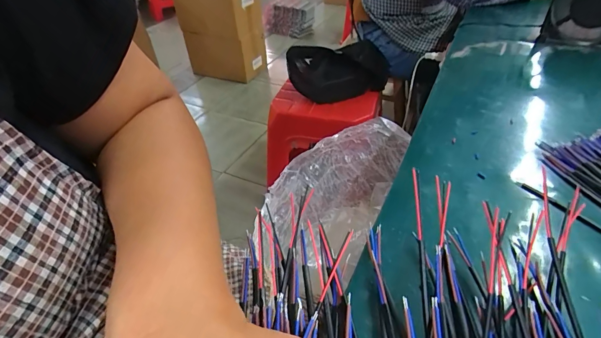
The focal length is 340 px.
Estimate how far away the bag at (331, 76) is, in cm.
88.7
